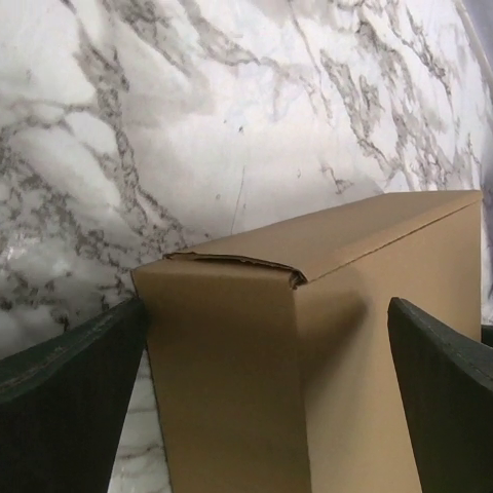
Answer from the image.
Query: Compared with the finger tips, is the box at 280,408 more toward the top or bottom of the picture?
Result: bottom
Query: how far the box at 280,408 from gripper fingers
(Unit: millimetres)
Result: 34
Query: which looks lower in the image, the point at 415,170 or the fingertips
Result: the fingertips
